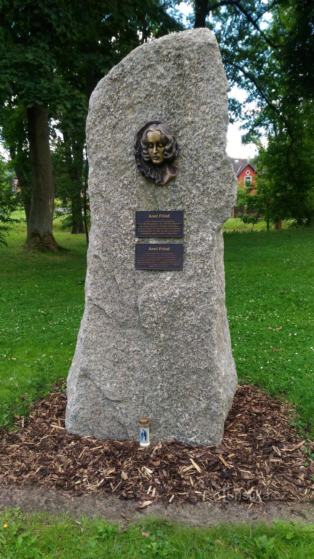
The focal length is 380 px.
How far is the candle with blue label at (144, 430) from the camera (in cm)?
356.8
